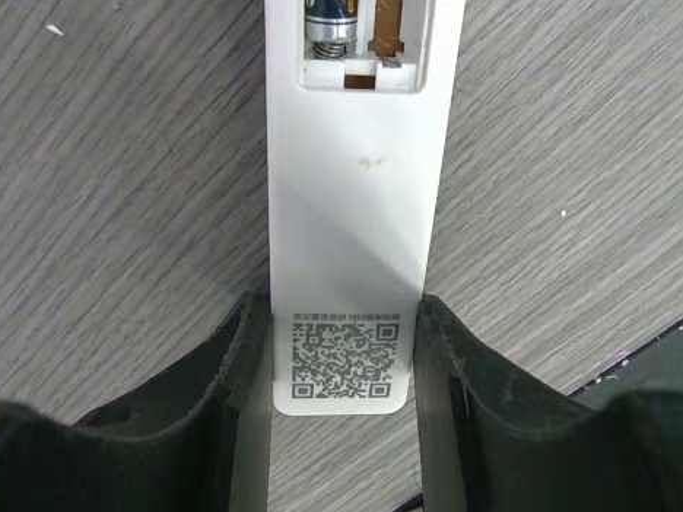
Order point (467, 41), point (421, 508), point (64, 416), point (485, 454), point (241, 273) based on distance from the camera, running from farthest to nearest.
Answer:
1. point (421, 508)
2. point (64, 416)
3. point (241, 273)
4. point (467, 41)
5. point (485, 454)

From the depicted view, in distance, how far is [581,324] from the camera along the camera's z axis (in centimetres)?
16.6

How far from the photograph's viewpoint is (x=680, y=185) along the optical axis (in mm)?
143

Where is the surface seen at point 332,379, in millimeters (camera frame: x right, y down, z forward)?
(-2, 31, 144)

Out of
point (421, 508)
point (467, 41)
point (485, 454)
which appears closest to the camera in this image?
point (485, 454)

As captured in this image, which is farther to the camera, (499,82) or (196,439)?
(499,82)

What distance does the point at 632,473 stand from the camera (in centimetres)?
3.9

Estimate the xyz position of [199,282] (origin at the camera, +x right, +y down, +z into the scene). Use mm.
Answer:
(-37, 7, 150)

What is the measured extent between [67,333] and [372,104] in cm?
10.6

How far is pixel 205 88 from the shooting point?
123 mm

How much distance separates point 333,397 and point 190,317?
44 millimetres

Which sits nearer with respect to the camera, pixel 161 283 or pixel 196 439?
pixel 196 439

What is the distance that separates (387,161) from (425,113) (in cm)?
1.2

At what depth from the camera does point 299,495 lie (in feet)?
0.653

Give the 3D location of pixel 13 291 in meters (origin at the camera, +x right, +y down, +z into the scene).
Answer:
(-0.084, 0.009, 0.148)

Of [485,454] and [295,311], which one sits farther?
[295,311]

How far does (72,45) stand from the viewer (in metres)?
0.117

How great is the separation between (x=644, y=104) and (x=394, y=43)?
66 mm

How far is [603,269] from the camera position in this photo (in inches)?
6.14

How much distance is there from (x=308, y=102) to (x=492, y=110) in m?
0.047

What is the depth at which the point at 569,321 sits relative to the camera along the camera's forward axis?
16.5 cm

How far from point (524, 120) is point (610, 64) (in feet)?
0.073

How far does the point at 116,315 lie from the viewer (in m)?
0.154
